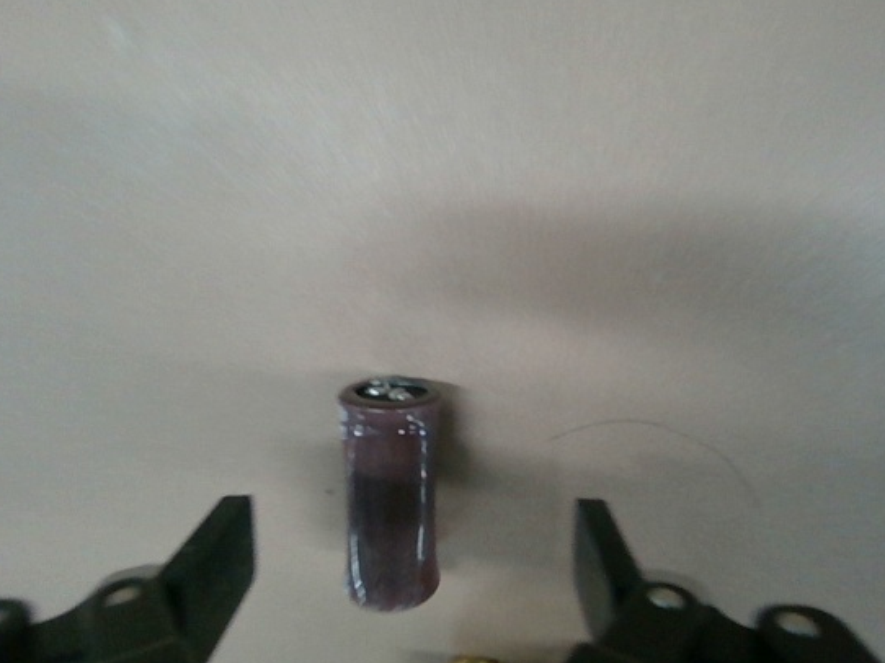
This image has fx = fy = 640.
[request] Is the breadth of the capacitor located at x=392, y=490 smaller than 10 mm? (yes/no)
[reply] No.
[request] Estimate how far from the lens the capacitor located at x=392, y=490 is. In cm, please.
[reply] 18 cm.
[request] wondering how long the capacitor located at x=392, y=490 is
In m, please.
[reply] 0.07 m.
